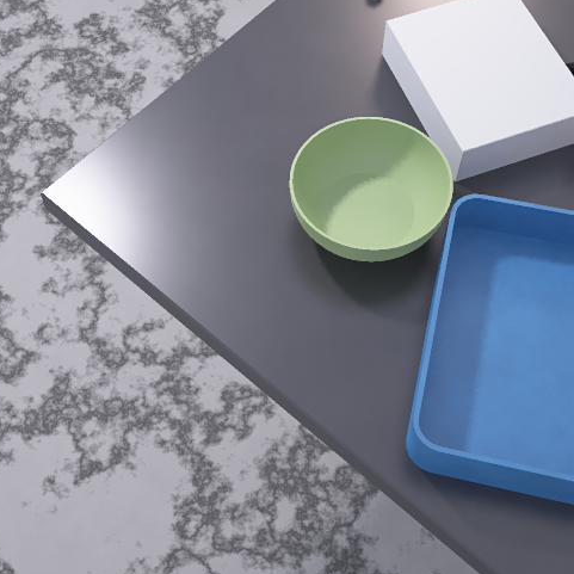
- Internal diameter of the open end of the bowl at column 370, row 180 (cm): 13.4
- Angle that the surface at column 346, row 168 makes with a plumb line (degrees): 53
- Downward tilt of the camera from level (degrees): 61
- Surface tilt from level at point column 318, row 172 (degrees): 49
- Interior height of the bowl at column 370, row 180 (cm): 4.7
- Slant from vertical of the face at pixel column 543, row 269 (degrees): 90
